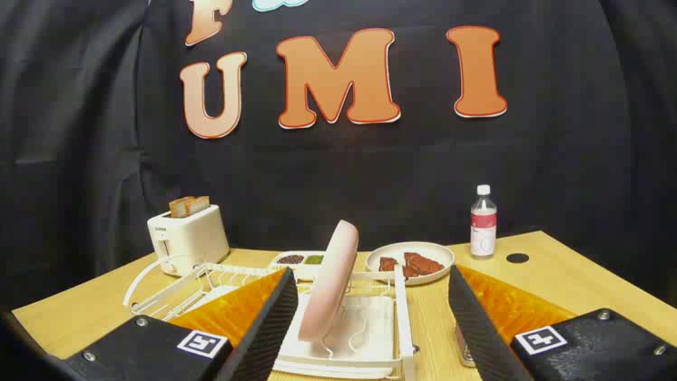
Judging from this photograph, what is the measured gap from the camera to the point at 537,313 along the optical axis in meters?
0.086

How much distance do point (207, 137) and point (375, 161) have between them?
0.534 metres

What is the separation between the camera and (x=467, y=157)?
2.322ft

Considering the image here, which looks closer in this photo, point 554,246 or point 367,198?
point 554,246

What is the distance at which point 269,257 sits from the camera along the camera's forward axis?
74.2 cm

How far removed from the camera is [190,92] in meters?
0.859

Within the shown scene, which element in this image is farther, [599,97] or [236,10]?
[236,10]

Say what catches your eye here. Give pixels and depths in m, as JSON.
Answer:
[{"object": "plate", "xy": [330, 281], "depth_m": 0.295}, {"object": "toaster", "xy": [187, 239], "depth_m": 0.583}, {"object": "bottle", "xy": [483, 222], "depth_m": 0.567}, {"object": "white dish rack", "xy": [362, 346], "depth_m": 0.356}]

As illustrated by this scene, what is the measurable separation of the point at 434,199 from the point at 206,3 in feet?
3.573

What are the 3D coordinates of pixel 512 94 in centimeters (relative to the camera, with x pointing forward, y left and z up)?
(64.9, -45.8, 27.8)

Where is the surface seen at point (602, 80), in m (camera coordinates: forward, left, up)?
(0.552, -0.769, 0.338)

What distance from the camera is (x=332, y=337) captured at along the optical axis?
1.260 feet

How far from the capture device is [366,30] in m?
0.702

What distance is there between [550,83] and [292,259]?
0.865m

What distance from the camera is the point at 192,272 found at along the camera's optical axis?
48.6cm

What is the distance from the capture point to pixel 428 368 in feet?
0.978

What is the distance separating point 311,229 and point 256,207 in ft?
0.603

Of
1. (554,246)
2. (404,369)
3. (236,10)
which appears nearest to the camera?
(404,369)
